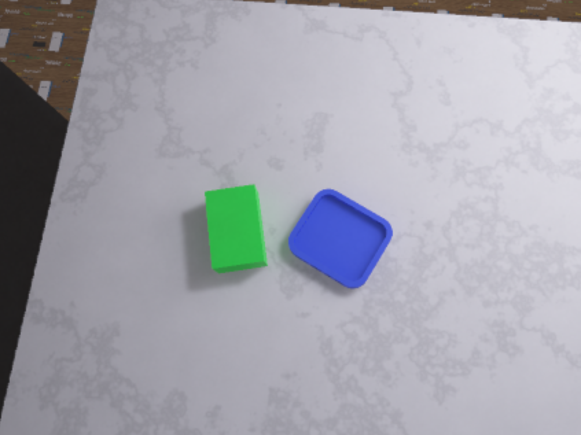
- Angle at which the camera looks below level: 74°
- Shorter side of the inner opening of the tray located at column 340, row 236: 8 centimeters
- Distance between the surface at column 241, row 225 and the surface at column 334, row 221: 11 centimeters
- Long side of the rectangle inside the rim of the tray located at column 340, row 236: 9 centimeters
